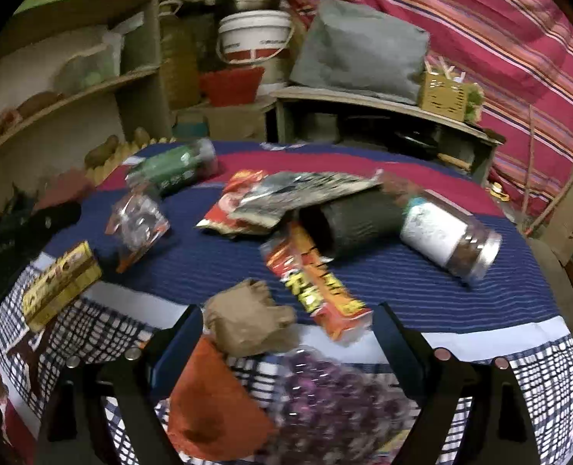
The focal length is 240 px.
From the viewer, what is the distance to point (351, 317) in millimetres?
142

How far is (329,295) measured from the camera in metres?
0.159

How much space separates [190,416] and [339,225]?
6.26 inches

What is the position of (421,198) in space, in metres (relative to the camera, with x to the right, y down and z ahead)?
(0.123, -0.031, 0.189)

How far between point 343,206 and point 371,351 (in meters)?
0.109

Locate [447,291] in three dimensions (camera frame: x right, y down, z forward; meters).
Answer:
(0.143, 0.051, 0.171)

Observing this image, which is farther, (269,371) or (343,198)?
(343,198)

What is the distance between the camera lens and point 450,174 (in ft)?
1.066

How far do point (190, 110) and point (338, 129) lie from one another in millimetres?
511

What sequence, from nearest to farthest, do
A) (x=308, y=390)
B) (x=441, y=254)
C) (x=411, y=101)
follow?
(x=308, y=390), (x=441, y=254), (x=411, y=101)

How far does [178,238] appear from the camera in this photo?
0.233 m

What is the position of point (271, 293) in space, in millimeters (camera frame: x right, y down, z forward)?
(-12, 47, 181)

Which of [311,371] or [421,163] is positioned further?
[421,163]

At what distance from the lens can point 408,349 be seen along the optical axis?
7.2 centimetres

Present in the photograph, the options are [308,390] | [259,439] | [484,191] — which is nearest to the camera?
[259,439]

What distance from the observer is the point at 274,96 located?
2.201 ft

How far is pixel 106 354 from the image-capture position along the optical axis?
126mm

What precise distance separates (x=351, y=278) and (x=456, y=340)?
0.347 feet

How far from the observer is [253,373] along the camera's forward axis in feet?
0.432

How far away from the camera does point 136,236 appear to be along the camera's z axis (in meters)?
0.208

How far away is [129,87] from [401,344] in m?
0.971

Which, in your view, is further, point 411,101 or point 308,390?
point 411,101

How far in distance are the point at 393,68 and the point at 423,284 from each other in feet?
2.319
